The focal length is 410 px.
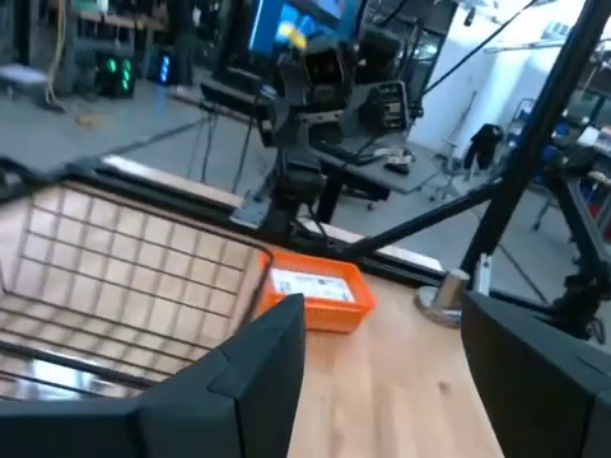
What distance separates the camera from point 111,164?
79.8cm

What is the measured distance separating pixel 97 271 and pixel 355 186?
0.848m

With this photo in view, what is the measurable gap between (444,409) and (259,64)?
3.744 feet

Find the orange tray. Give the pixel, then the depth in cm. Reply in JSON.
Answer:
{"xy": [312, 291], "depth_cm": 55.6}

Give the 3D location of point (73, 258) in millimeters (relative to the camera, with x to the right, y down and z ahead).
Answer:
(-287, 37, 535)

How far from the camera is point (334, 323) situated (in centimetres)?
53.4

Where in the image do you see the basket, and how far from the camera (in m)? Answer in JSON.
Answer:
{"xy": [98, 280], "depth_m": 0.509}

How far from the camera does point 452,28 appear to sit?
4.225 metres

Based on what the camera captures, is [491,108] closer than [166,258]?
No

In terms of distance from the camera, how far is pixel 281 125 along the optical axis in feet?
1.588

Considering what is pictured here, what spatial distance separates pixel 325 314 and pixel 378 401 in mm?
123

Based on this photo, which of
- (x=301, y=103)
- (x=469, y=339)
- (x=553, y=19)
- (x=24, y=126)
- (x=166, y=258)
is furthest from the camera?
(x=553, y=19)

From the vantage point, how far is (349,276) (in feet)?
2.023

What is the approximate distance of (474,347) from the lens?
0.304ft

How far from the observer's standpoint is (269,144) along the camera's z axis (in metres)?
0.516

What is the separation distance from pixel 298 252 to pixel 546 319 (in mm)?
500

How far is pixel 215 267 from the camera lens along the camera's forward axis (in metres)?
0.612

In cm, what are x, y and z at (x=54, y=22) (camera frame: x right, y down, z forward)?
(-228.5, -189.0, 396.8)

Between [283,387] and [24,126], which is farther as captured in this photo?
[24,126]
